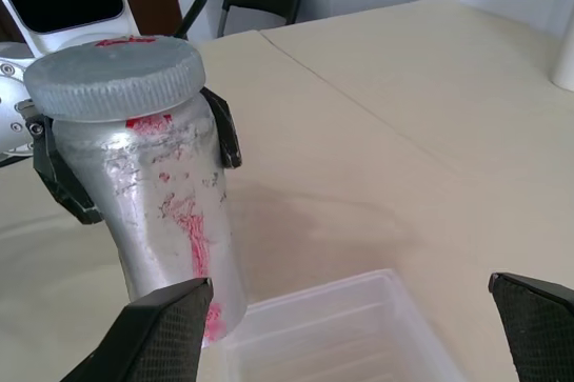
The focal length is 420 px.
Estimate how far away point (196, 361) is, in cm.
9.2
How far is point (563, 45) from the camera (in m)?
0.506
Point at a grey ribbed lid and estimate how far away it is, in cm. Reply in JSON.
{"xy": [124, 78], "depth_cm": 11.9}
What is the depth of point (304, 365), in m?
0.238
